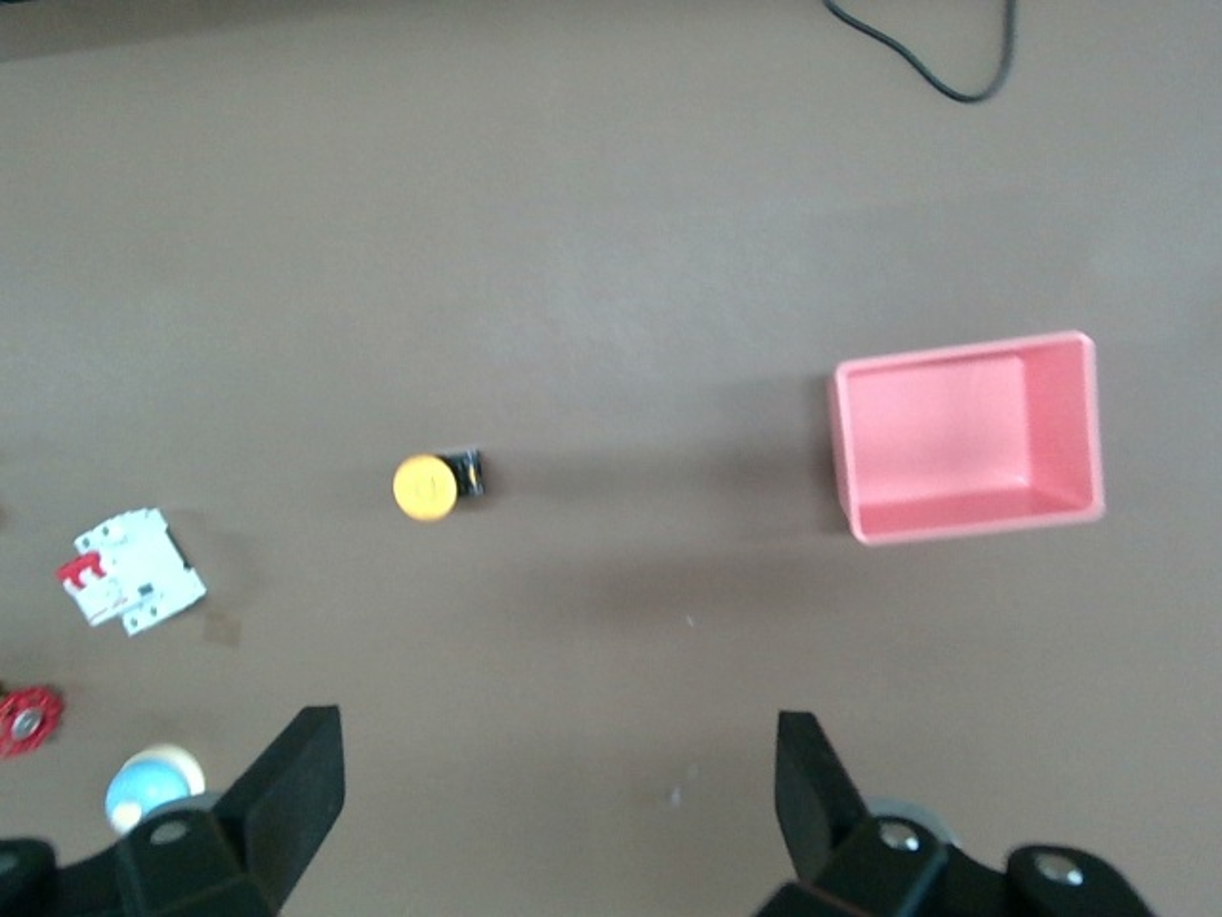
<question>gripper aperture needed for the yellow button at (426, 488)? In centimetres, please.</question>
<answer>3.9</answer>
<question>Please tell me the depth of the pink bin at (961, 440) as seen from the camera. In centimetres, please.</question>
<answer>49.9</answer>
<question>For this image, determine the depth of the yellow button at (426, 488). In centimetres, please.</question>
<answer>45.5</answer>
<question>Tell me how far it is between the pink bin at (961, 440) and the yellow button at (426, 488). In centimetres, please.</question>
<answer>35.5</answer>
